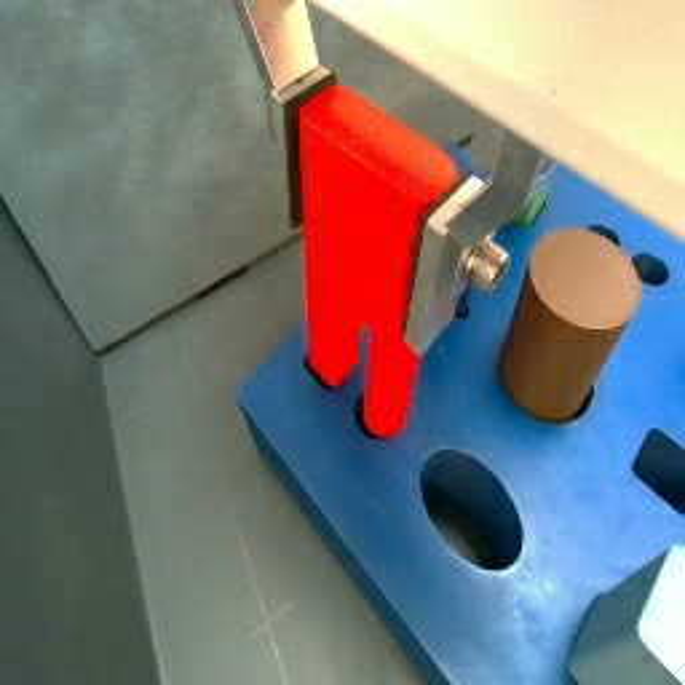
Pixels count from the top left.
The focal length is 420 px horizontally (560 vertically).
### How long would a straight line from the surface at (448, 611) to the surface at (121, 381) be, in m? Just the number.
0.231

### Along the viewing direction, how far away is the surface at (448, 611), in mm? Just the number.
159

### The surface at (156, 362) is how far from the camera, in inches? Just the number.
11.3

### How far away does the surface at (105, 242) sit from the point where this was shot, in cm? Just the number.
28.2

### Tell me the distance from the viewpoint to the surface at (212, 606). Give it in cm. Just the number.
21.3

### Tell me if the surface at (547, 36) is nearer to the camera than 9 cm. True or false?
True.

